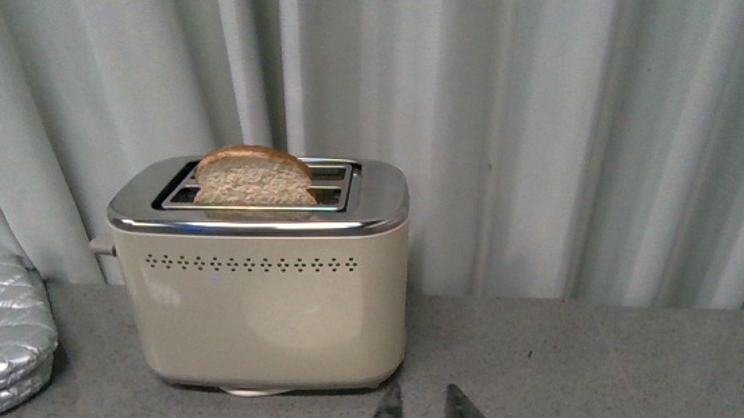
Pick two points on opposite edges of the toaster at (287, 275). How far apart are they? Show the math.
True span ≈ 23.8 cm
Opposite edges: (123, 275), (406, 275)
Apparent span = 406 - 123 = 283 px
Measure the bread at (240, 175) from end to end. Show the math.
True span ≈ 9.3 cm
Opposite edges: (194, 175), (310, 175)
Apparent span = 310 - 194 = 116 px
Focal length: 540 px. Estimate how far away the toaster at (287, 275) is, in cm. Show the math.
Distance = focal length · true span / apparent span = 540 · 23.8 / 283 = 45.4 cm
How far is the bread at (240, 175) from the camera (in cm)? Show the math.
Distance = focal length · true span / apparent span = 540 · 9.3 / 116 = 43.3 cm
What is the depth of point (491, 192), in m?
0.644
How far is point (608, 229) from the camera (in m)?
0.639
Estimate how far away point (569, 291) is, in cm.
67.2
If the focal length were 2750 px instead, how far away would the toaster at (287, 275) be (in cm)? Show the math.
Distance = focal length · true span / apparent span = 2750 · 23.8 / 283 = 231.3 cm
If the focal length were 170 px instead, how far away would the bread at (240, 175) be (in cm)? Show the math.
Distance = focal length · true span / apparent span = 170 · 9.3 / 116 = 13.6 cm
